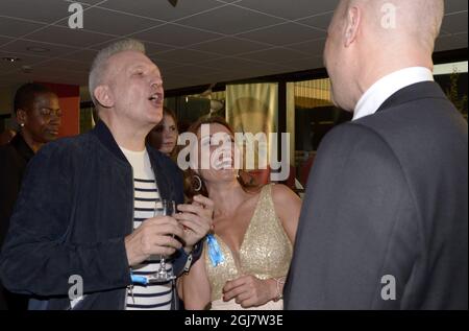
Query: Edge to edge, how wide is the stemmed glass at (162,269) (feet)?
Result: 0.2 feet
Query: How long do you think the stemmed glass at (162,269) is (feet)?
Result: 0.7 feet
Query: Which is more close to camera, the woman in gold sequin dress at (241,235) or the white dress shirt at (389,89)?
Result: the white dress shirt
